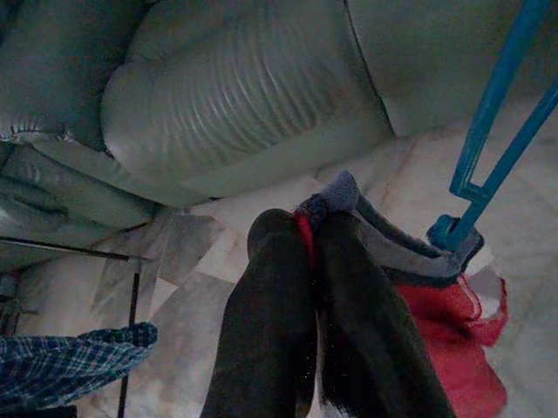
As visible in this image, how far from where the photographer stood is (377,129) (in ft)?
2.245

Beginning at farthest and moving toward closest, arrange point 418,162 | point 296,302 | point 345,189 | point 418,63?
point 418,162 > point 418,63 > point 345,189 > point 296,302

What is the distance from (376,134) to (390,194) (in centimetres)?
14.2

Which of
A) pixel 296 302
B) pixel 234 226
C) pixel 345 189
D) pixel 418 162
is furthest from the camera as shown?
pixel 234 226

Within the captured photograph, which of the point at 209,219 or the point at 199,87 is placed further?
the point at 209,219

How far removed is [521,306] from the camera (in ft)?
1.901

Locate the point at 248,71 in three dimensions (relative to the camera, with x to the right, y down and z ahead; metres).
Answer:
(-0.057, -0.223, 0.554)

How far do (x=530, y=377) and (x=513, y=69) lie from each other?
1.956 ft

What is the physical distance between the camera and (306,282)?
2.57 inches

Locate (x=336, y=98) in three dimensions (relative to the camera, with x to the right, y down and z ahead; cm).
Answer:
(8.4, -18.1, 55.7)

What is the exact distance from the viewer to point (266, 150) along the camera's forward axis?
0.679m

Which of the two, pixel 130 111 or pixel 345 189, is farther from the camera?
pixel 130 111

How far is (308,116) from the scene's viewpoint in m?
0.590

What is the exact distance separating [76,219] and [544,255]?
111.4 cm

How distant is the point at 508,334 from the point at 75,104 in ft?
2.889

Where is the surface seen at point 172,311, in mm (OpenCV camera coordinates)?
(-296, 265, 926)

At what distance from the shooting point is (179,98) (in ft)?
2.003

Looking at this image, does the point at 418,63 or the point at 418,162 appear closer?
the point at 418,63

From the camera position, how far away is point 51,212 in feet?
3.057

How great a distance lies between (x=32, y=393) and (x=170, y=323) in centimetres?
51.9

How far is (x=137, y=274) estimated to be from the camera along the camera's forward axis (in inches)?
39.14

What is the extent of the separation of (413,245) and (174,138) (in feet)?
1.914

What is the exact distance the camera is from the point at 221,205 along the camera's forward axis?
3.202 feet
